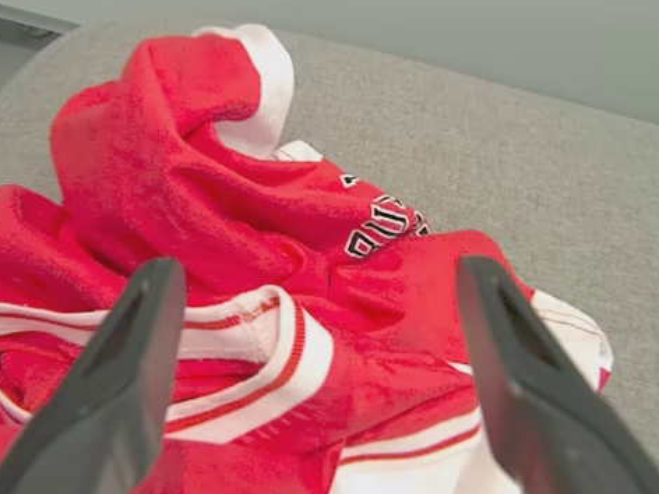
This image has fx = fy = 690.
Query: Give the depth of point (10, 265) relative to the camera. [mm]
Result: approximately 197 mm
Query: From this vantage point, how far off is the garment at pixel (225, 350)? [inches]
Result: approximately 7.2 in
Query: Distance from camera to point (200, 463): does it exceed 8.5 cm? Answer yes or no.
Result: yes
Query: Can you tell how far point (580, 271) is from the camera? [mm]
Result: approximately 307 mm
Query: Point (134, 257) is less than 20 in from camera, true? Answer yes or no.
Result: yes
